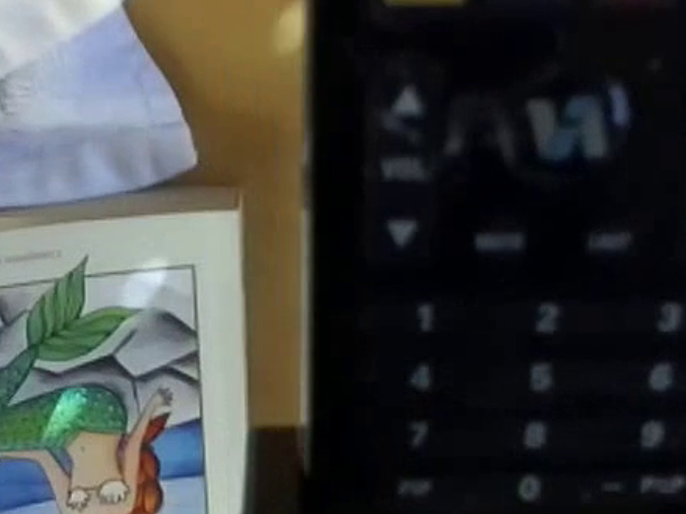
Query: Now find how far the point at (602, 83) is from the point at (406, 207). (Unit: centimeters) Reply in plain English.
Result: Close to 2.4 cm.
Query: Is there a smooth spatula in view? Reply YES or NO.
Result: NO.
Query: How far off is the point at (420, 296) from whoever took this picture in centimeters? Reply in plain English.
Result: 12.9 cm, roughly.
